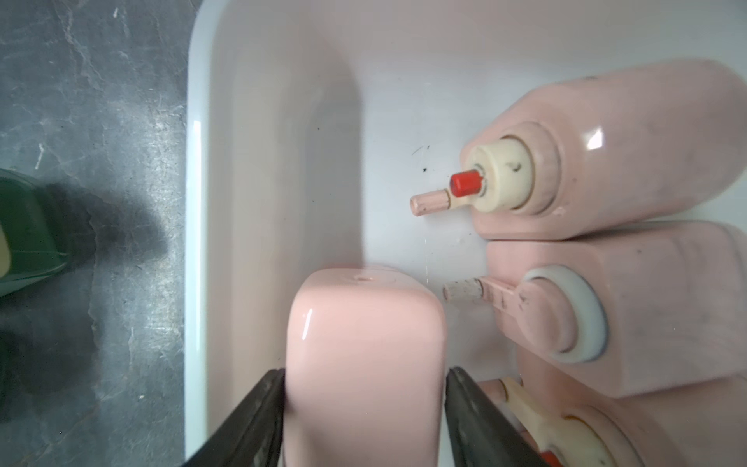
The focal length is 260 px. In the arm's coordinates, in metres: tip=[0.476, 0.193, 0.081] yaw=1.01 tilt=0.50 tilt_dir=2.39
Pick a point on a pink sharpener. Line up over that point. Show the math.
Pink sharpener: at (364, 323)
Going straight down, the gripper lands at: (367, 380)
Error right in the picture ≈ -0.002 m
Error up in the picture ≈ 0.024 m
Picture right, in the arm's axes = (cos(yaw), sin(yaw)) = (cos(1.01), sin(1.01)) = (0.532, 0.847)
Picture up, in the arm's axes = (-sin(yaw), cos(yaw)) = (-0.847, 0.532)
Move = error right * picture right + error up * picture up = -0.002 * (0.532, 0.847) + 0.024 * (-0.847, 0.532) = (-0.021, 0.011) m
Goal = tip + move = (0.476, 0.193) + (-0.021, 0.011) = (0.455, 0.204) m
Distance to move = sqrt((-0.021)^2 + 0.011^2) = 0.024 m
Already lined up (within 0.02 m)? 0.024 >= 0.02, so no
